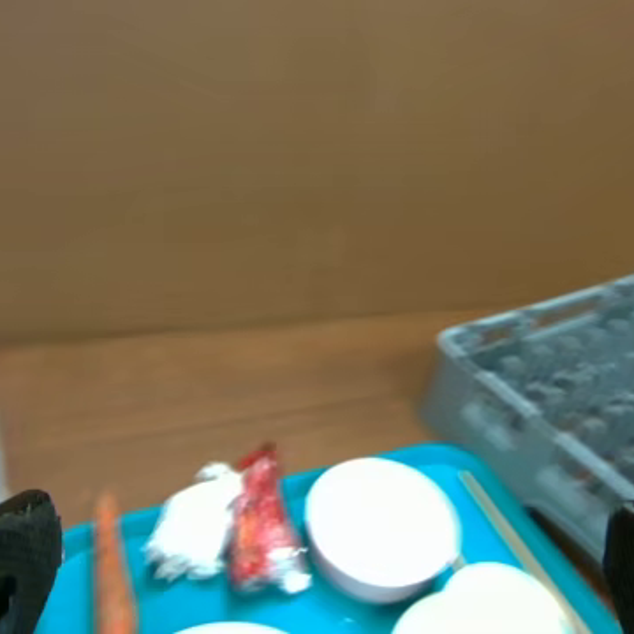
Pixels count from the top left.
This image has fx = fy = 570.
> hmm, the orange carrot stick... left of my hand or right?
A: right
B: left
B
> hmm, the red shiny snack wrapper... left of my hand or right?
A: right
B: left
B
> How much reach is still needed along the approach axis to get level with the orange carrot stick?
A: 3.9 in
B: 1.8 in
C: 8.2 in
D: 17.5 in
C
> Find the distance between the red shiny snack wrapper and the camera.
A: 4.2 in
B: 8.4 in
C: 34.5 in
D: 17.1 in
D
